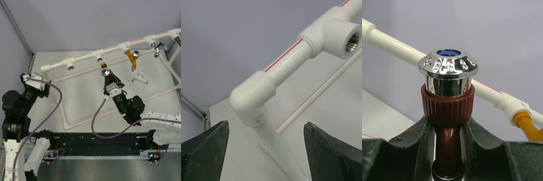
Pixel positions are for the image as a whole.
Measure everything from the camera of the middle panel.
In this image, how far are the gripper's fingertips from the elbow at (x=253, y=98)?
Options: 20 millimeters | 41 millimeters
41 millimeters

